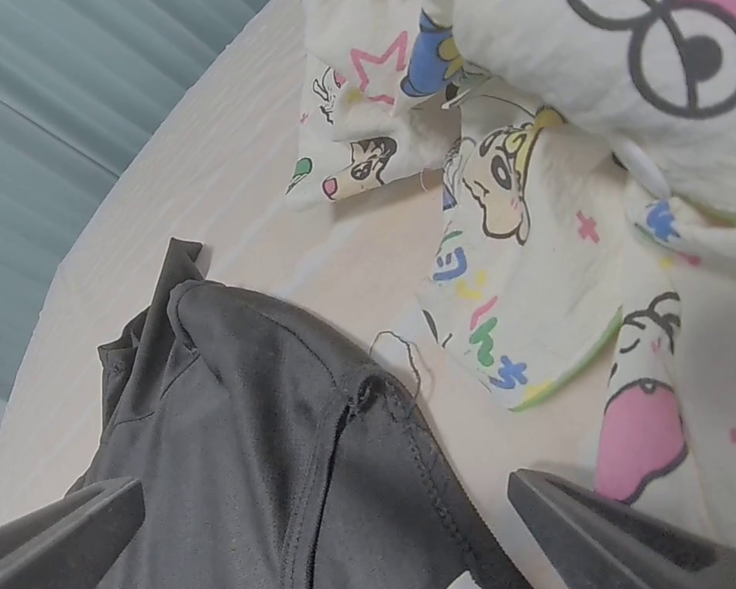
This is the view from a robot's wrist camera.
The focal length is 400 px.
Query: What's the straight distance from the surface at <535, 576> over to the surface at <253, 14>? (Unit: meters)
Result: About 1.481m.
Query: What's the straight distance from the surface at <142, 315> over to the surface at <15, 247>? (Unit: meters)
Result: About 1.588m.
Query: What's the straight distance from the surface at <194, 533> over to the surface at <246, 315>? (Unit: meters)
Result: About 0.108m.
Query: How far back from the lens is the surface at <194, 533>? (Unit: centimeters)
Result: About 16.1cm.
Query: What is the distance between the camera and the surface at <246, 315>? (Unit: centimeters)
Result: About 18.8cm.
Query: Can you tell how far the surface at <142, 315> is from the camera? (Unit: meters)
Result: About 0.292m.
